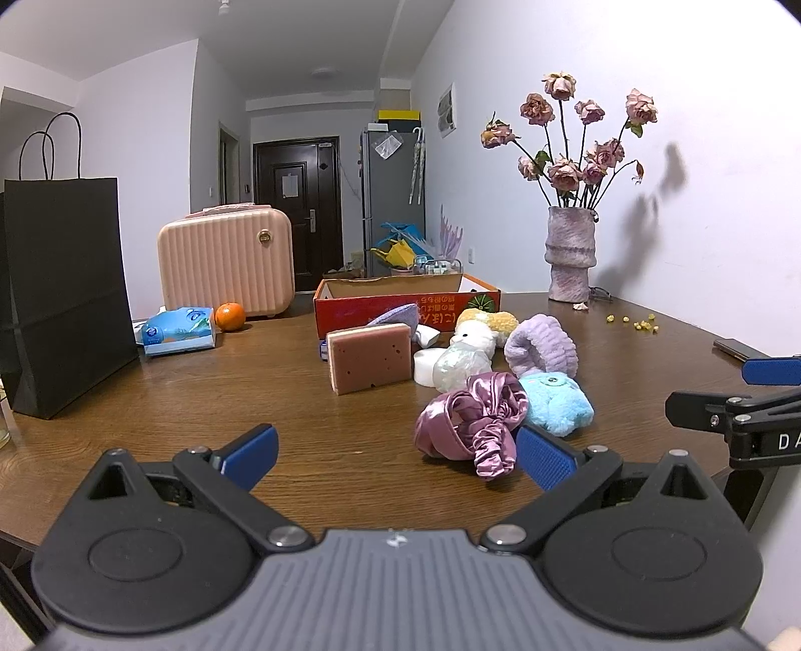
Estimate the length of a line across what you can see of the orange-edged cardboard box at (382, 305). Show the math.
Physical size ~ 32.4 cm
Edges: (315, 309), (500, 298)
Apparent size = sqrt((500 - 315)**2 + (309 - 298)**2) = 185 px
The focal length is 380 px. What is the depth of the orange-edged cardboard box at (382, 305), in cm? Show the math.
Depth = focal length * physical size / apparent size = 380 * 32.4 / 185 = 66.6 cm
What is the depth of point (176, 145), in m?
2.31
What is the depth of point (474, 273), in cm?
218.9
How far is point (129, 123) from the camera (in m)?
2.14
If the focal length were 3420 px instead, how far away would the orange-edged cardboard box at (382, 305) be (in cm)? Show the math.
Depth = focal length * physical size / apparent size = 3420 * 32.4 / 185 = 599.0 cm
